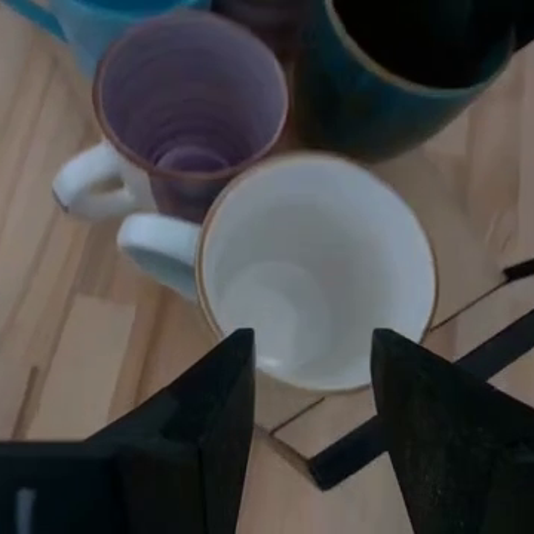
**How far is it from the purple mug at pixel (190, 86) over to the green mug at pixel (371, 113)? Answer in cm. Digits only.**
9.7

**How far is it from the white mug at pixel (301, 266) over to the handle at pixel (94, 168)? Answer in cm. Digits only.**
13.0

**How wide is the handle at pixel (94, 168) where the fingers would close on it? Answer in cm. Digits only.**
3.0

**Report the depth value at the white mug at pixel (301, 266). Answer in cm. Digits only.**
28.9

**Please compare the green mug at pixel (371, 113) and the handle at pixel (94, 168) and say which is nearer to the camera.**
handle

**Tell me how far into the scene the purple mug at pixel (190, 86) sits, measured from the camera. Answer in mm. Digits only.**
256

